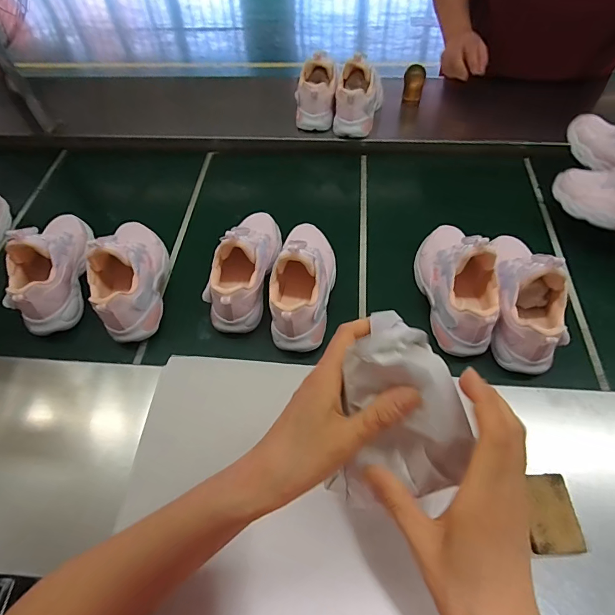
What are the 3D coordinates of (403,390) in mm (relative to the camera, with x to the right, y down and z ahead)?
(61, 53, 250)

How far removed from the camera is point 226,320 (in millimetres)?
555

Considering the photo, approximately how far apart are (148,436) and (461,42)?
87.0 cm

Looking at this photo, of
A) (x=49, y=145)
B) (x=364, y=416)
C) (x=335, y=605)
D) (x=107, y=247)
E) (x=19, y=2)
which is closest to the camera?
(x=364, y=416)

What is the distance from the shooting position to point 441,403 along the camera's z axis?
25.1 centimetres

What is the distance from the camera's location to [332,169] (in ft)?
2.996

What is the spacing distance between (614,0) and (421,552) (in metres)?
0.918

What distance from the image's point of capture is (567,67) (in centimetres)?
75.8

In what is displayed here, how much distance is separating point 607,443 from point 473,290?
235 millimetres

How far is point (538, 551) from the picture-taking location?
390 millimetres

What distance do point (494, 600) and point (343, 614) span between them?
17.4cm

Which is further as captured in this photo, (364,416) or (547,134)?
(547,134)

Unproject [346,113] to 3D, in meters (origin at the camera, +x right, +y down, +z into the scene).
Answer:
(0.072, -0.358, 0.729)

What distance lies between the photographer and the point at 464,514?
0.225 metres

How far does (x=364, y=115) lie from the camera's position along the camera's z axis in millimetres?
735

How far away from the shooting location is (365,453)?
0.893 ft

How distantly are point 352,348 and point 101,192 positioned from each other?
3.054 ft

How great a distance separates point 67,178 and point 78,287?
1.245 ft

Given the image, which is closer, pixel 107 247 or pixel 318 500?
pixel 318 500

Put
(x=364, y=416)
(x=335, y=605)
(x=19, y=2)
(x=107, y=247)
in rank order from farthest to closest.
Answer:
(x=19, y=2)
(x=107, y=247)
(x=335, y=605)
(x=364, y=416)

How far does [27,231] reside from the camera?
564 mm

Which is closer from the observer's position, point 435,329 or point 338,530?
point 338,530

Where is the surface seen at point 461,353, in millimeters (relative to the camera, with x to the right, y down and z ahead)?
(208, 62, 532)
